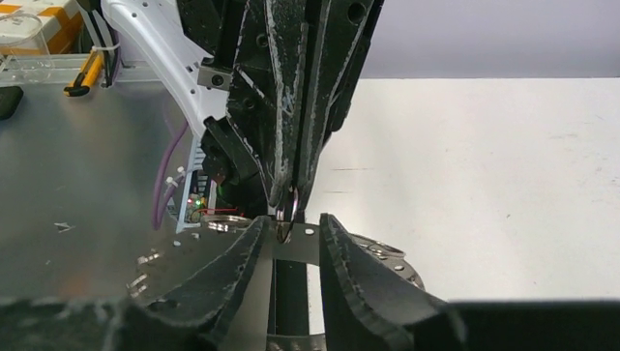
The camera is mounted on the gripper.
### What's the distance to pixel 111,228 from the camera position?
roughly 52.9 cm

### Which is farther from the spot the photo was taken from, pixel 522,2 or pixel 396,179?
pixel 522,2

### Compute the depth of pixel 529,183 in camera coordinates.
roughly 60.0 cm

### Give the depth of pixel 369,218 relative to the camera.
roughly 55.5 cm

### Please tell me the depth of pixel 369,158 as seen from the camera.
roughly 62.2 cm

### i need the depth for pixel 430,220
roughly 55.4 cm

